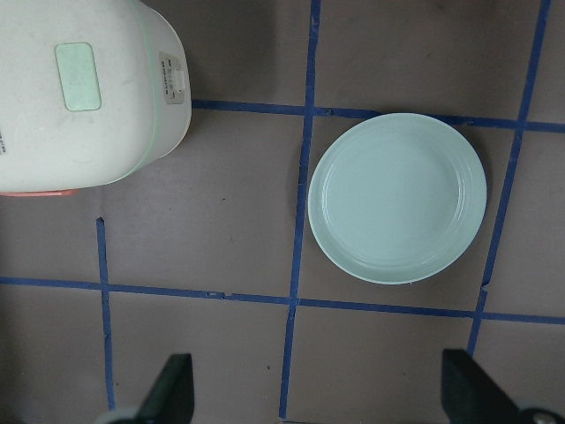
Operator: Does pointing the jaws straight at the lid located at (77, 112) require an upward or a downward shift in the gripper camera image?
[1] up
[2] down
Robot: [1] up
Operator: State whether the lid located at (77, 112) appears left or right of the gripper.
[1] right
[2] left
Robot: [2] left
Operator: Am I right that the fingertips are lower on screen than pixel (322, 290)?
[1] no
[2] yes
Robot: [2] yes
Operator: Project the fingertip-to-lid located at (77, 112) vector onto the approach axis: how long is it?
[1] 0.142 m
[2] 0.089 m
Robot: [1] 0.142 m
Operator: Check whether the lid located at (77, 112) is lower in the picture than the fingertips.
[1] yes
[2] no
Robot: [2] no
